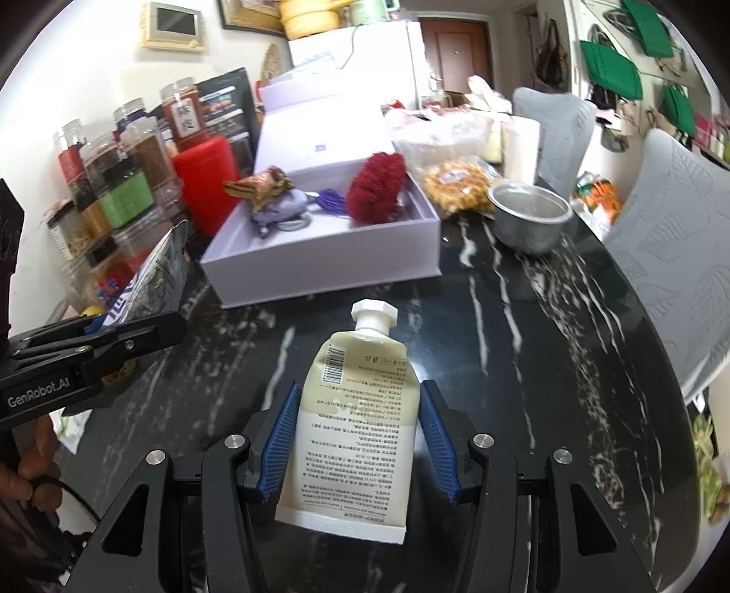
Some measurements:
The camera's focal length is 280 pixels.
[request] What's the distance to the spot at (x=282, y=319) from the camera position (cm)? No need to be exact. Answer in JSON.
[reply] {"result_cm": 25}
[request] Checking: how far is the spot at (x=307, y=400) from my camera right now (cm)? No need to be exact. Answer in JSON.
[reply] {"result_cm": 11}
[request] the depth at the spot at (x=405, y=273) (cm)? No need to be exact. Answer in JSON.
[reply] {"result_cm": 25}
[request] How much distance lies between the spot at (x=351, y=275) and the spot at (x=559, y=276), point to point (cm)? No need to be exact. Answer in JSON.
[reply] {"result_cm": 21}
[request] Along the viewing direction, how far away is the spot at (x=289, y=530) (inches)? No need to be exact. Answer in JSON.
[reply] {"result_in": 5}
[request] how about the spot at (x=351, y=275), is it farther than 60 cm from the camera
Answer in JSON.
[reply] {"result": false}
